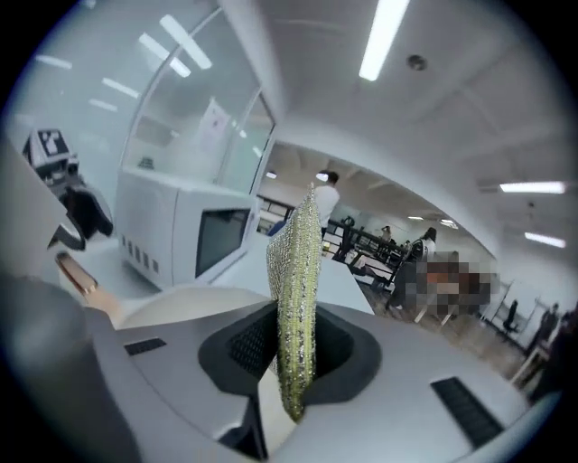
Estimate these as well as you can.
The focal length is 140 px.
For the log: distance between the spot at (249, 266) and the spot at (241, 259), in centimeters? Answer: about 5.4 cm
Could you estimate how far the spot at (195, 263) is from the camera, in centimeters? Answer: about 26.0 cm
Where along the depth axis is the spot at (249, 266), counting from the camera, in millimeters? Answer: about 516 mm
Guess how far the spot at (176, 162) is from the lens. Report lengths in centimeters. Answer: about 83.1 cm
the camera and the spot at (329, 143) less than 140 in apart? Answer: yep
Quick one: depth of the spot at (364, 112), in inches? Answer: about 72.6 in
